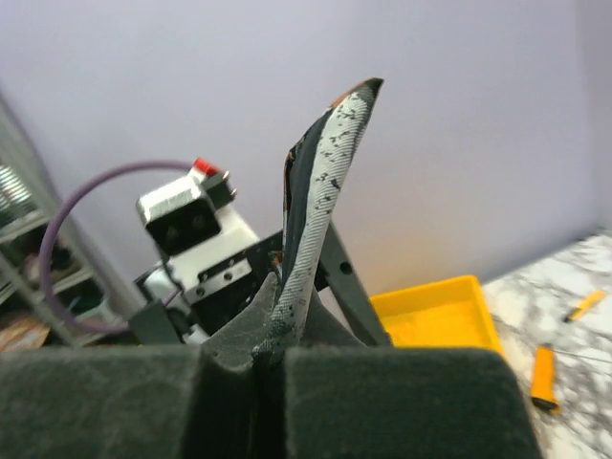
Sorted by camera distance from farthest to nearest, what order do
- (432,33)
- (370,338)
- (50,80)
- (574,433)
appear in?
(432,33)
(50,80)
(574,433)
(370,338)

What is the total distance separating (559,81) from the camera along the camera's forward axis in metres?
0.74

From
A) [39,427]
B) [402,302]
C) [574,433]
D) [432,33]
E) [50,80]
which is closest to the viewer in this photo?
[39,427]

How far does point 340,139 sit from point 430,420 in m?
0.07

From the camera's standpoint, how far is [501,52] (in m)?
0.71

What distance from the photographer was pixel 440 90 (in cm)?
72.0

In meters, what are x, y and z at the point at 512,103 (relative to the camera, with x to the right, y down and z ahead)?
(0.410, -0.259, 0.749)

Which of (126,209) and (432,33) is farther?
(126,209)

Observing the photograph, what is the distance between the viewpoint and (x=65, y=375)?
0.106 feet

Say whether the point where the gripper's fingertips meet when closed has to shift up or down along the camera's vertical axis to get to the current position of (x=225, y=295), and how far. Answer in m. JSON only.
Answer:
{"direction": "down", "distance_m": 0.023}

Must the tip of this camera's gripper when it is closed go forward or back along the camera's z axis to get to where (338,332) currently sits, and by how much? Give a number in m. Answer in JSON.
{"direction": "back", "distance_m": 0.062}

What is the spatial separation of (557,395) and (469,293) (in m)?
0.26

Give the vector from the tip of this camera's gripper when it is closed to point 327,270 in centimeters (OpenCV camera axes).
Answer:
(1.7, 0.4, 8.6)

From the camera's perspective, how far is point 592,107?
30.04 inches

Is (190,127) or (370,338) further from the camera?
(190,127)

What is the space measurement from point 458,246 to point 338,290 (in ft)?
2.35

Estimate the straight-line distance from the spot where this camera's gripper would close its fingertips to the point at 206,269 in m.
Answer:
0.12

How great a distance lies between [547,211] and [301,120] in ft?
2.00

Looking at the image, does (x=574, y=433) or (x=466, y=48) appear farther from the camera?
(x=466, y=48)

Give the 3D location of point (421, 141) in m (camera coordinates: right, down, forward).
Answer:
(0.226, -0.184, 0.755)

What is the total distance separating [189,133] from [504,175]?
658 mm

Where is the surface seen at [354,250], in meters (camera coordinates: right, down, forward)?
(0.100, 0.039, 0.831)

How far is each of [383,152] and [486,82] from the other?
238mm

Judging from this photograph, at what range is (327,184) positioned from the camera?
86 millimetres

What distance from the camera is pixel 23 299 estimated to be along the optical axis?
100.11 inches

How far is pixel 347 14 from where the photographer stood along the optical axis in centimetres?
64.3

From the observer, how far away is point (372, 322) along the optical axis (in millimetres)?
213
